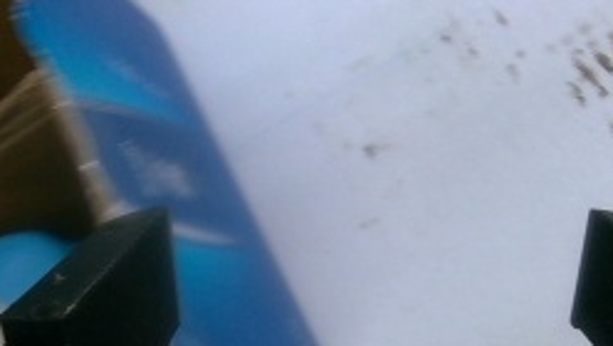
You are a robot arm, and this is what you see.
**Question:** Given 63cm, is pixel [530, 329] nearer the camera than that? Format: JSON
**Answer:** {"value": true}

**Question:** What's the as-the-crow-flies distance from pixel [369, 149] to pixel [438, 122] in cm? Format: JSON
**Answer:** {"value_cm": 4.2}

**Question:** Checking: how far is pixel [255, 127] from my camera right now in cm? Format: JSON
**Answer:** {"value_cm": 32.1}

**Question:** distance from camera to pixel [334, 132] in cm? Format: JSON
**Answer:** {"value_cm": 31.3}

